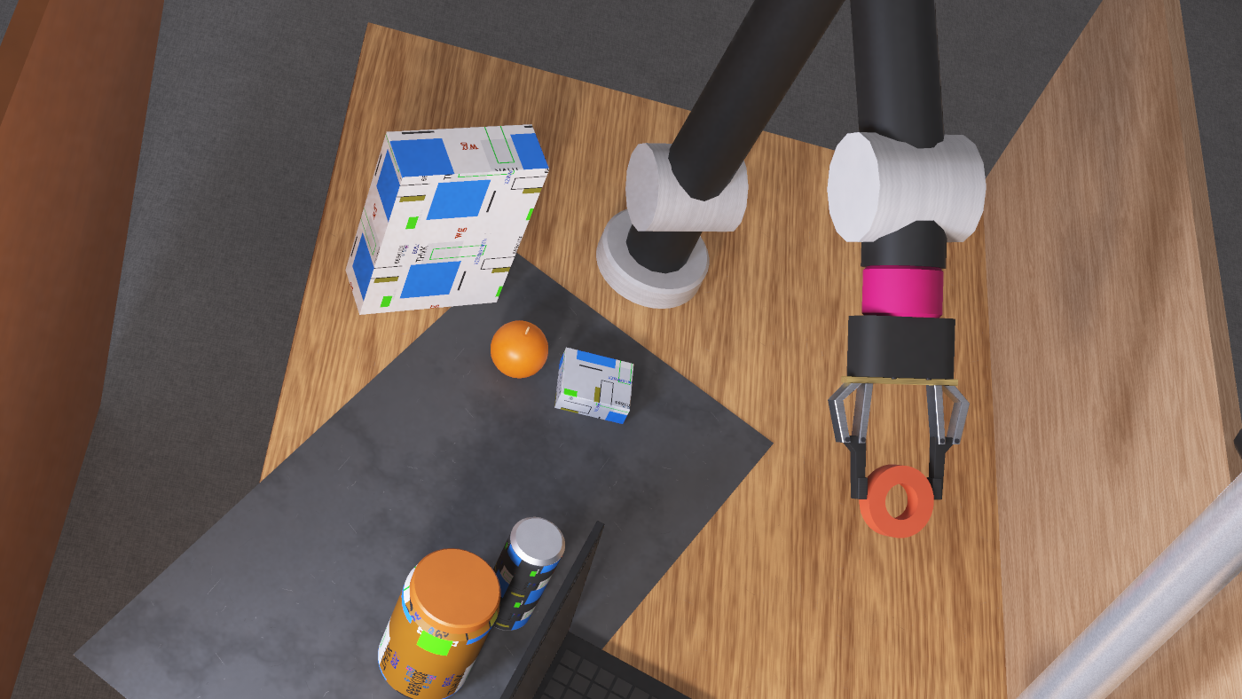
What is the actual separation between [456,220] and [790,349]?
0.453 m

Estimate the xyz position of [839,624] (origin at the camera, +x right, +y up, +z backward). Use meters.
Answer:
(0.227, -0.286, -2.067)

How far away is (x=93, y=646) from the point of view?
1811 millimetres

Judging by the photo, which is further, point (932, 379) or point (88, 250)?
point (88, 250)

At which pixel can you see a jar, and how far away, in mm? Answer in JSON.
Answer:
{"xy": [439, 624], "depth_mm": 1765}

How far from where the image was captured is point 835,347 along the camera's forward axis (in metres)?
2.297

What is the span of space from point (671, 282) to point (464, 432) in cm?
31.7

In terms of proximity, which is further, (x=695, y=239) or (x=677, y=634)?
(x=695, y=239)

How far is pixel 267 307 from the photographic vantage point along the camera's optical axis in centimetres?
326.1

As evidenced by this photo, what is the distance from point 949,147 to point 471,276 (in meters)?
0.605

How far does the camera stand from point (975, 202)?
1731mm

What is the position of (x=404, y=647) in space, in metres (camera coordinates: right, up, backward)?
(-0.197, -0.271, -1.812)

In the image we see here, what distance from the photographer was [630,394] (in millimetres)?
2131

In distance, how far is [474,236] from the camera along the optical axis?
2072 mm

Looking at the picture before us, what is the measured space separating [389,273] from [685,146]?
1.105ft

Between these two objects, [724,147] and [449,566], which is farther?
[724,147]

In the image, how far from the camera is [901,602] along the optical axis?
82.98 inches

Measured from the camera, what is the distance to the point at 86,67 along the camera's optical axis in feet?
5.858
